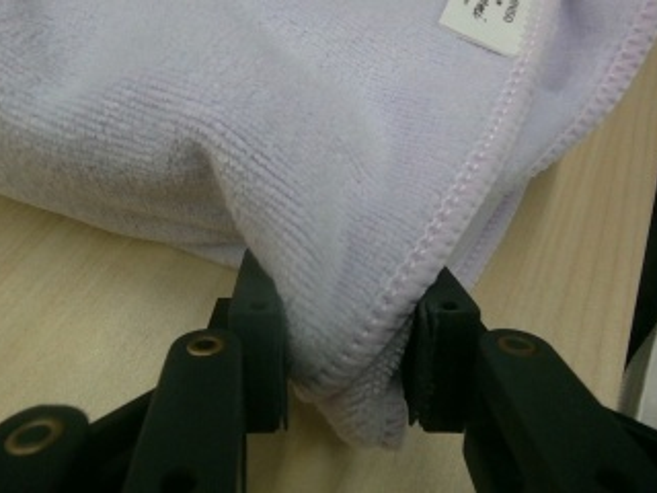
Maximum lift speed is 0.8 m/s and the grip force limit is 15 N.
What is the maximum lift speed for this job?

0.8 m/s

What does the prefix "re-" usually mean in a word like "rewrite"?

It usually means "again".

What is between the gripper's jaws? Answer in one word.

Cloth

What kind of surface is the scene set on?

It is a light, wood-grain surface, probably a table.

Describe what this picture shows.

A black two-fingered gripper has its jaws on either side of the corner of a pale lavender cloth with a stitched edge and a white tag, lying on a light wooden surface.

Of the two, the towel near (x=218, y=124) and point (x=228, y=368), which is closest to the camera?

point (x=228, y=368)

